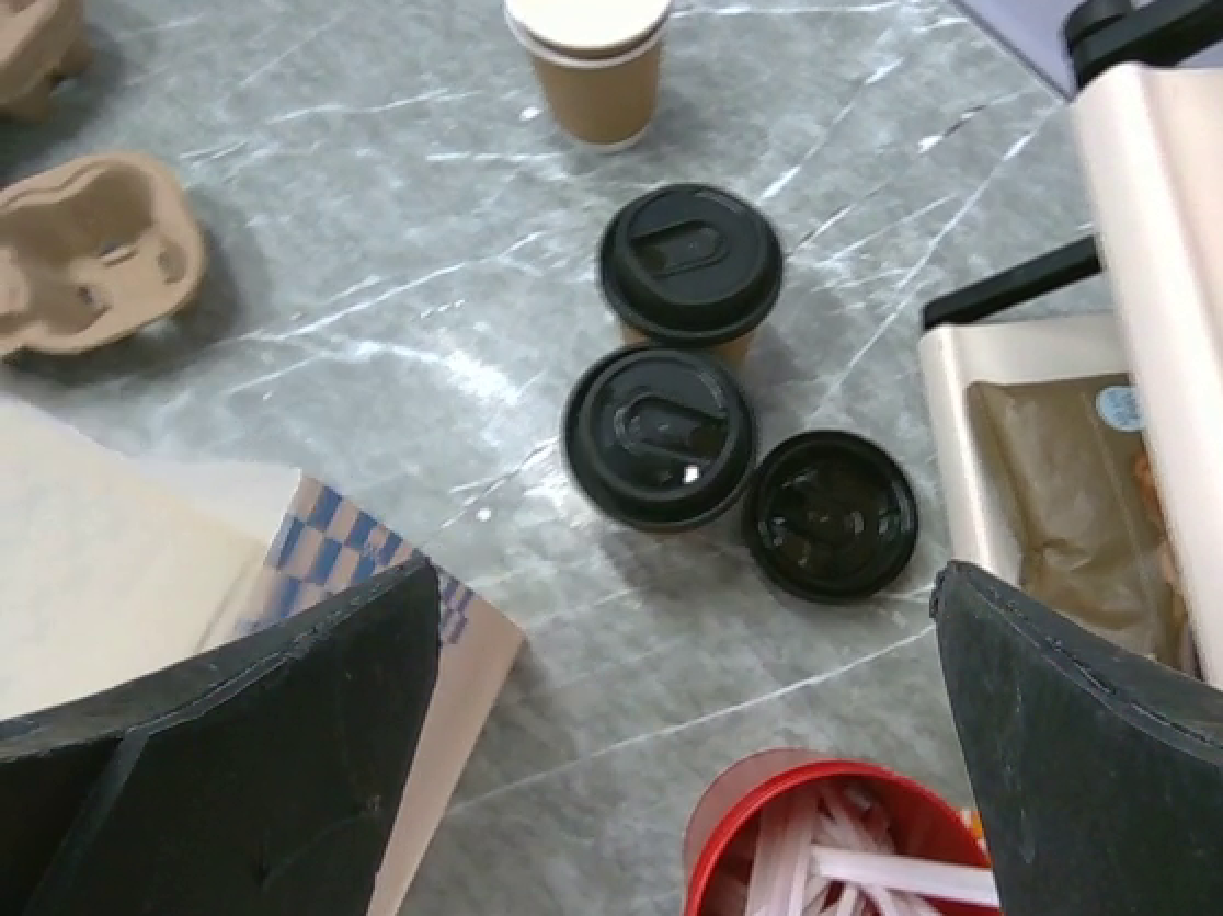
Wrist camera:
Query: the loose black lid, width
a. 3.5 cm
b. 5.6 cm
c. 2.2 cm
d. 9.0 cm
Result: d
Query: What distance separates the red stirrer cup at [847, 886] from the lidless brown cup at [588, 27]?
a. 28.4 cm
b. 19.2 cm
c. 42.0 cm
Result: c
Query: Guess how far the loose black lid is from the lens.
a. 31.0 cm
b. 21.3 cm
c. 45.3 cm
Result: c
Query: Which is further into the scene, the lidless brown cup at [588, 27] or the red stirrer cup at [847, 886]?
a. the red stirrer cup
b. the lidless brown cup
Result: b
